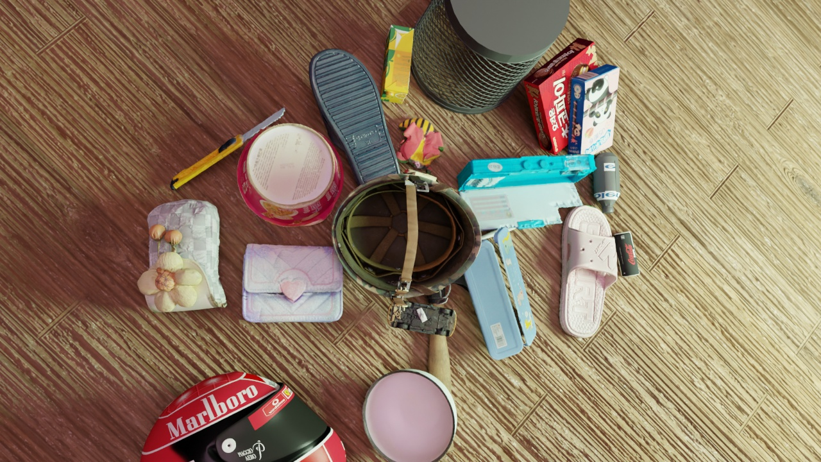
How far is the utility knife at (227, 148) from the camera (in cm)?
93.6
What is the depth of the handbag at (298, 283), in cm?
94.7
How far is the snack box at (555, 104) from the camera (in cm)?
104.1
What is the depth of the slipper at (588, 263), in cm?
104.9
